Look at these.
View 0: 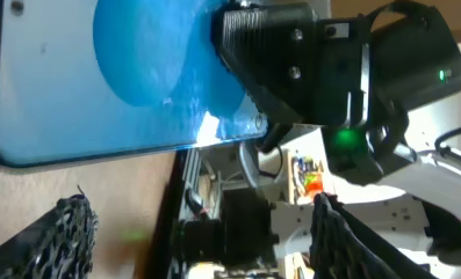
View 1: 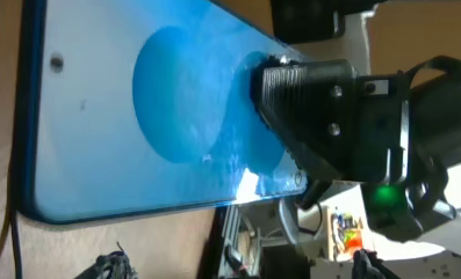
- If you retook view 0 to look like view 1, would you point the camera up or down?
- Up
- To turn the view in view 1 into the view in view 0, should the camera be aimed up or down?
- Down
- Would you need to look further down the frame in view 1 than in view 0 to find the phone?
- Yes
